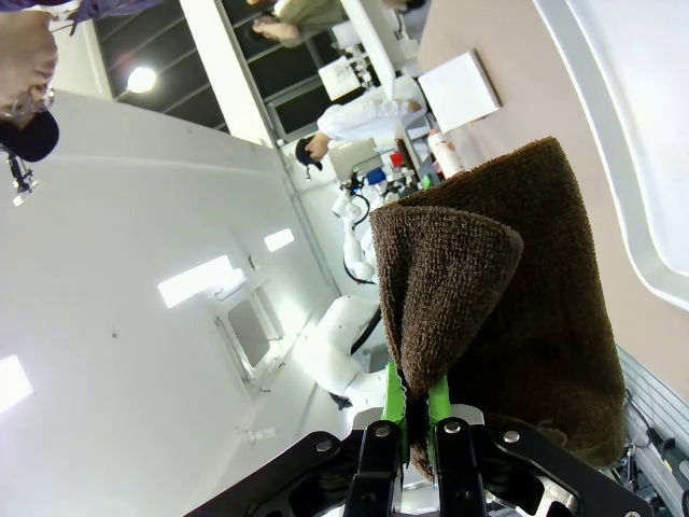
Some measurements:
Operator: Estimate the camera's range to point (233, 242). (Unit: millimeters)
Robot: It's about 3639 millimeters away.
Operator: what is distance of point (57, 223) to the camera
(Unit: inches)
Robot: Estimated at 66.3 inches.
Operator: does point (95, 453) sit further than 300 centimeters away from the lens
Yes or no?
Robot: No
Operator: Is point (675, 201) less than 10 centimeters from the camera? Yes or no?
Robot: No
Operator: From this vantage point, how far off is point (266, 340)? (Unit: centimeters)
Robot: Depth: 351.5 centimeters.
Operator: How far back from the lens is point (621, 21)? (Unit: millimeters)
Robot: About 193 millimeters from the camera.
